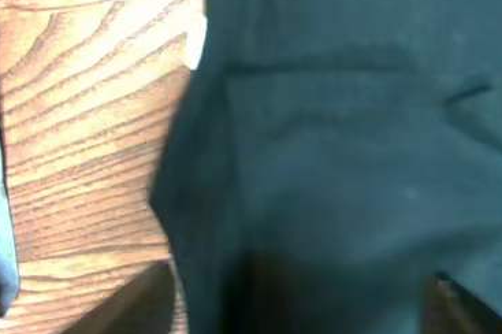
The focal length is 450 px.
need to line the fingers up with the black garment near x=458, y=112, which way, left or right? right
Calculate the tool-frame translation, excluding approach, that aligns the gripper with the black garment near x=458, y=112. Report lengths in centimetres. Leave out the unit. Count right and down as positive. [8.2, 2.1]
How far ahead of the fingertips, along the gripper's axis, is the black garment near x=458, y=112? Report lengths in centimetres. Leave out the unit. 13.9
